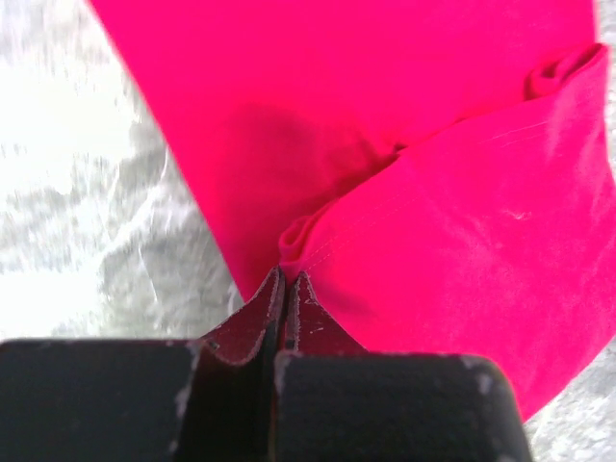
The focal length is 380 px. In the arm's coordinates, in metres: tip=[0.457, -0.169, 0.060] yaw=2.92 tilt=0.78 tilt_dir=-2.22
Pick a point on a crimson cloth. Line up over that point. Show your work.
Crimson cloth: at (400, 151)
Where the gripper would land: (266, 257)
Offset right in the image: about 0.069 m
Offset up in the image: about 0.050 m
Image right, in the arm's axes = (cos(yaw), sin(yaw)) = (cos(2.92), sin(2.92)) = (-0.976, 0.220)
Image up, in the arm's axes = (-sin(yaw), cos(yaw)) = (-0.220, -0.976)
Move = offset right * image right + offset up * image up = 0.069 * (-0.976, 0.220) + 0.050 * (-0.220, -0.976) = (-0.078, -0.034) m
Goal = tip + move = (0.457, -0.169) + (-0.078, -0.034) = (0.379, -0.203) m
Distance to move = sqrt((-0.078)^2 + (-0.034)^2) = 0.085 m
Lined up before the move (within 0.02 m)? 0.085 >= 0.02, so no
